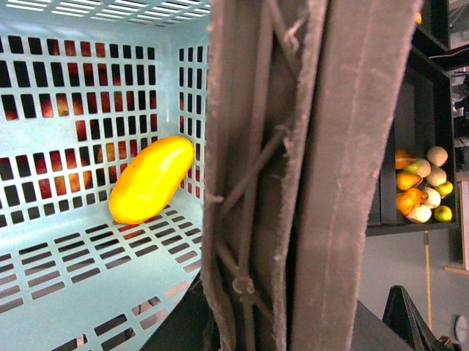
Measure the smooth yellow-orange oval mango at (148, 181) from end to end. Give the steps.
Physical size: about 11.1 cm
Opposite edges: (120, 222), (181, 137)
Apparent size = sqrt((181 - 120)^2 + (222 - 137)^2) = 105 px
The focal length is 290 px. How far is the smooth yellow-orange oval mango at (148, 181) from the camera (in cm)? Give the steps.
Distance = focal length * physical size / apparent size = 290 * 11.1 / 105 = 30.7 cm
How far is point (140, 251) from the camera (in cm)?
28.0
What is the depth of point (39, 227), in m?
0.30
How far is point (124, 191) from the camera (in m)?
0.29
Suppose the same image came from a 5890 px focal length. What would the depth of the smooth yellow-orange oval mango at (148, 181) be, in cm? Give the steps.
Distance = focal length * physical size / apparent size = 5890 * 11.1 / 105 = 622.7 cm
